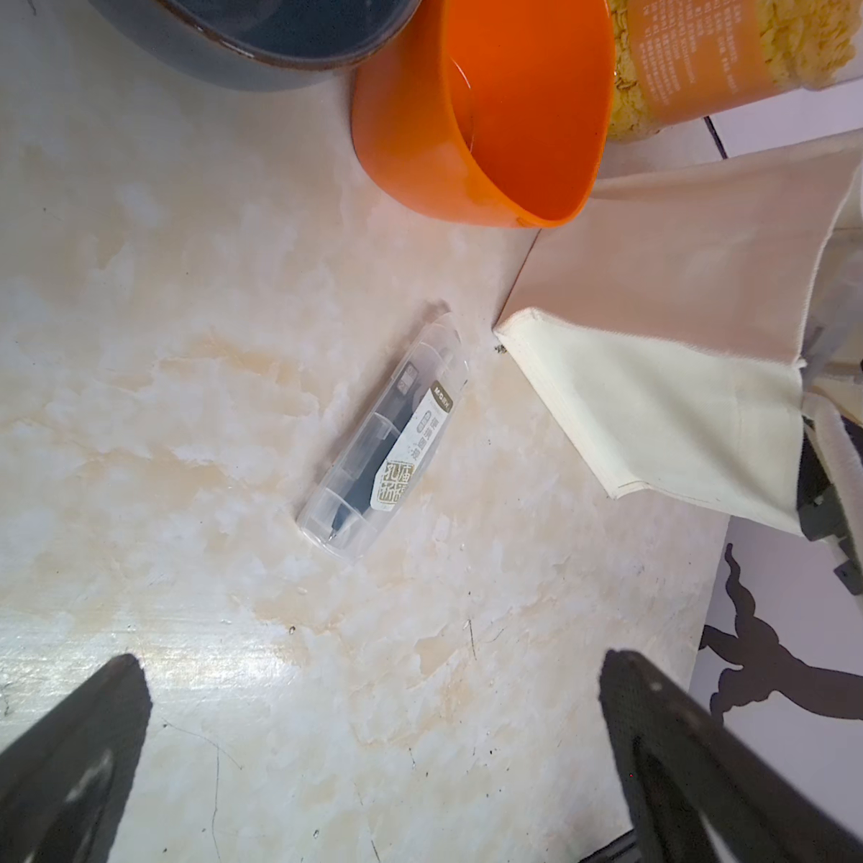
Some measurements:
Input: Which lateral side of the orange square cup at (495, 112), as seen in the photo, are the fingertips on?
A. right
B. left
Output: B.
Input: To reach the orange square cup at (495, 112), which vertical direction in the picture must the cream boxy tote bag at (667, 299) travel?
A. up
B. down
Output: A.
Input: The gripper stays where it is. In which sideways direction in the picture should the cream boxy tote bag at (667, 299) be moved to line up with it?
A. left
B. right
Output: A.
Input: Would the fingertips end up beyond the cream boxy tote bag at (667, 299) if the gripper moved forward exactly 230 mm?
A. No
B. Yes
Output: B.
